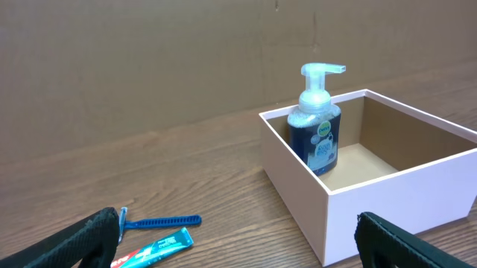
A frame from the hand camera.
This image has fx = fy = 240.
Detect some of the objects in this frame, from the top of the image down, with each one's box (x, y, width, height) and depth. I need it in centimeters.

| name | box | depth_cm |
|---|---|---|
| soap dispenser bottle | [288, 63, 58, 113] | 31.7 |
| white box | [259, 89, 218, 177] | 29.5 |
| blue razor | [119, 207, 83, 36] | 32.1 |
| teal toothpaste tube | [110, 227, 84, 41] | 27.4 |

